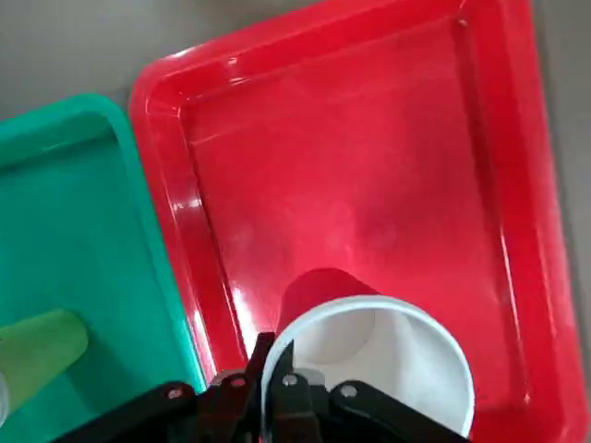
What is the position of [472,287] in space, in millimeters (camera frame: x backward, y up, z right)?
(-259, -47, 128)

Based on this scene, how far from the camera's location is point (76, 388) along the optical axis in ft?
1.137

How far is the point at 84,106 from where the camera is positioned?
25.4 cm

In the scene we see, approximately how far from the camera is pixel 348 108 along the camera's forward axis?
25.5 cm

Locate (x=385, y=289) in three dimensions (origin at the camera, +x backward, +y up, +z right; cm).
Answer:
(-27.2, -5.0, 6.8)

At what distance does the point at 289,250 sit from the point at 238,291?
5.7 cm

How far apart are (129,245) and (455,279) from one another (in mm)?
265

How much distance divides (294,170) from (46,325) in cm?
25.0

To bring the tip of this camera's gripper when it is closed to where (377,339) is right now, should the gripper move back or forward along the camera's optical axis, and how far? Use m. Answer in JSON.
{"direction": "forward", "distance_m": 0.032}

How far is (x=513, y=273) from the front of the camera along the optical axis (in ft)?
0.816

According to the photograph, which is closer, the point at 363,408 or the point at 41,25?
the point at 363,408

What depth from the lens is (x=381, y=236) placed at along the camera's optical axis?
0.871 feet

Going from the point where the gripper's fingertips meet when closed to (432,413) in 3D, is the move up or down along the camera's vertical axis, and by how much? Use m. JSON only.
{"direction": "down", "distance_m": 0.022}

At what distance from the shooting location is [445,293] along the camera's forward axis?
0.264 m

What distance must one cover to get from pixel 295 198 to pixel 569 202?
18.7 cm

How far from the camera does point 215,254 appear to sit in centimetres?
29.3

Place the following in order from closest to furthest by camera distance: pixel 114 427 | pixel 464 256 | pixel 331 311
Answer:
1. pixel 114 427
2. pixel 331 311
3. pixel 464 256

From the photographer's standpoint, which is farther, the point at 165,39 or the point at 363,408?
the point at 165,39

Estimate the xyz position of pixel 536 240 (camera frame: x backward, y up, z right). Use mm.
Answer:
(-223, -11, 150)

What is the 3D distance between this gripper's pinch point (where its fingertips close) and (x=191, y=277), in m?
0.131

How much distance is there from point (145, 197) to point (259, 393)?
190mm

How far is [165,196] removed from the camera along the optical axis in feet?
0.839

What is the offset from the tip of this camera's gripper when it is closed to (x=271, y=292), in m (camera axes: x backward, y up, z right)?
(-0.135, -0.001, -0.012)

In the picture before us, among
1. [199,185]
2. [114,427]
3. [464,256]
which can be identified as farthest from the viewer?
[199,185]

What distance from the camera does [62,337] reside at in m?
0.306

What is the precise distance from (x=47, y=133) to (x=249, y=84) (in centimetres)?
16.4

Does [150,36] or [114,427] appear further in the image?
[150,36]
